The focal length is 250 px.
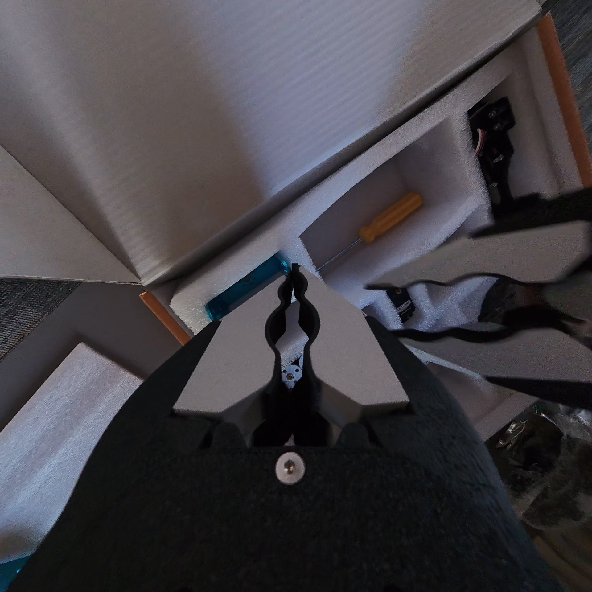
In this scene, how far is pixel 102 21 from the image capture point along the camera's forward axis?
111 millimetres

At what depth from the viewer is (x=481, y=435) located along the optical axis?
24.2cm

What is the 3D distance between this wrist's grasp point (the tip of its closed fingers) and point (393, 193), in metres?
0.16

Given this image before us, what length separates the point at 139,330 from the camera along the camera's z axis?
23.7 centimetres

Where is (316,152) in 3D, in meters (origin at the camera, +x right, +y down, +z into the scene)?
(0.013, -0.090, 0.156)

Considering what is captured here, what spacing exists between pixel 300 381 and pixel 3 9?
24.3cm

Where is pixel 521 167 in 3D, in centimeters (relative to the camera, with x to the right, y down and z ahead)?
(19.4, -11.0, 21.3)

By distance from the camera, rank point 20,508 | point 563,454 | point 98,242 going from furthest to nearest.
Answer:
point 563,454, point 20,508, point 98,242

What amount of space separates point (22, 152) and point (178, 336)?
11.7 centimetres

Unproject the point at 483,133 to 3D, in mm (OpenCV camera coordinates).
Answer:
(144, -125, 191)

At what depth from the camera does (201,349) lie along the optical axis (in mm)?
82

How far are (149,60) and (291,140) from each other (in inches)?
3.04

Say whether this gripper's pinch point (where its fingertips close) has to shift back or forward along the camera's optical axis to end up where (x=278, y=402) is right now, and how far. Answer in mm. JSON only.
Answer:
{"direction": "forward", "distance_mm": 50}

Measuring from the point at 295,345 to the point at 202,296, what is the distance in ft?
0.24

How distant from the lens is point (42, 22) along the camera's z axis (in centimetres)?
10.6

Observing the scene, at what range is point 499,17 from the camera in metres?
0.16

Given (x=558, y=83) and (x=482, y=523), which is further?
(x=558, y=83)

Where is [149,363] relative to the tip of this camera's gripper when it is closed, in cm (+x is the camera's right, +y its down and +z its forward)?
(-14.4, 8.1, 9.1)

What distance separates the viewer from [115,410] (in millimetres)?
241

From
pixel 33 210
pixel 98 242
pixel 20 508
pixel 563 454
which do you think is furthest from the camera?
pixel 563 454

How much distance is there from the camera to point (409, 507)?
45mm

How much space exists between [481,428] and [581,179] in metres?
0.24

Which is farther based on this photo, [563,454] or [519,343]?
[563,454]

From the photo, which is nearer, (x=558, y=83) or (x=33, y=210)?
(x=33, y=210)

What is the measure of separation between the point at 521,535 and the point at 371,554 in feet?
0.10

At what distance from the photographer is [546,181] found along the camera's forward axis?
21.1 centimetres

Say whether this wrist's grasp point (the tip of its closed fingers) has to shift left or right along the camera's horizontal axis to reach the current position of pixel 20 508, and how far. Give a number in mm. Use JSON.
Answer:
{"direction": "left", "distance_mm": 267}
